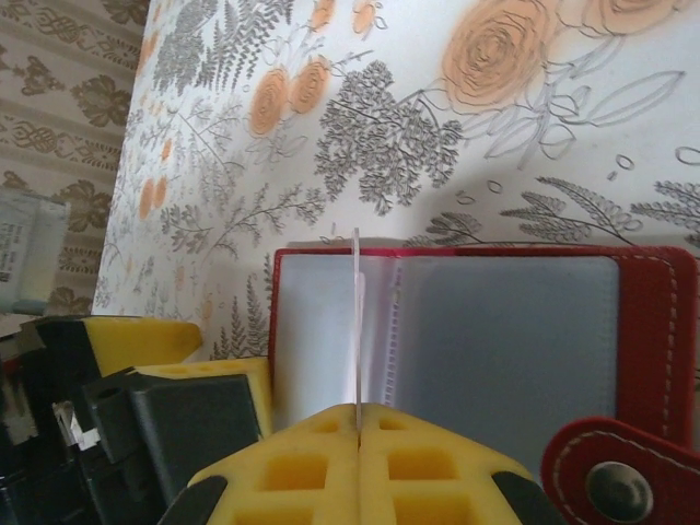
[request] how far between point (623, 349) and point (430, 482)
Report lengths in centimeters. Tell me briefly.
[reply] 5.7cm or so.
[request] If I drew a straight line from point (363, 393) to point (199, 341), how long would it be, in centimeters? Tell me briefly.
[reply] I get 15.2cm.
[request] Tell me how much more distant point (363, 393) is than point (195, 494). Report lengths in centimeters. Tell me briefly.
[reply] by 8.6cm
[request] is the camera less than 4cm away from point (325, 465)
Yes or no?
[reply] no
